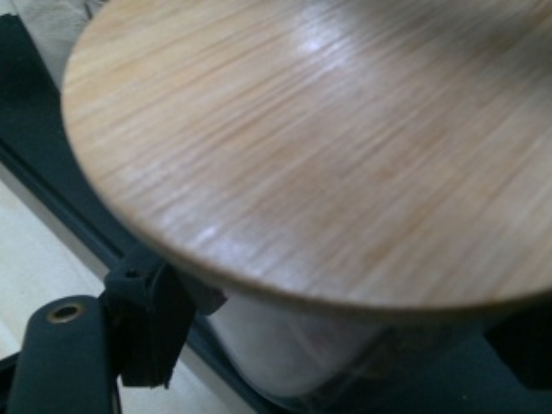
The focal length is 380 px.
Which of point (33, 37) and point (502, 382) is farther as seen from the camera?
point (33, 37)

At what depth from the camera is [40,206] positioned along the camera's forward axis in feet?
0.56

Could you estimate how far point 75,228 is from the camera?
14.7cm

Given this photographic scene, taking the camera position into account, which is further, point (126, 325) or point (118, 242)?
point (118, 242)

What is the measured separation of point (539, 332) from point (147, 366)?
72 millimetres

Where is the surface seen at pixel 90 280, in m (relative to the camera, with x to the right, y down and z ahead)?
(-0.072, 0.029, 0.149)

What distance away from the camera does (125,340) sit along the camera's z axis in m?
0.07

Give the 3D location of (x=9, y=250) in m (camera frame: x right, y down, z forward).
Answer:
(-0.108, 0.018, 0.156)

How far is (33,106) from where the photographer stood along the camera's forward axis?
19.2cm

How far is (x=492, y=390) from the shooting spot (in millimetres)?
114

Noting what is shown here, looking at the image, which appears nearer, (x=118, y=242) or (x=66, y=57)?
(x=118, y=242)

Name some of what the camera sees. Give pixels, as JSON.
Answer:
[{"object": "wooden lid", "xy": [359, 147]}]

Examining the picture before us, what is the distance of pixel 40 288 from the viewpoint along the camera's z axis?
0.481ft

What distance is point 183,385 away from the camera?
0.13 m

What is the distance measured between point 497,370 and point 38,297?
0.16 metres

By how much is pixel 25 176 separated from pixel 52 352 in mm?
133

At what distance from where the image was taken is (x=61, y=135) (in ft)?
0.59
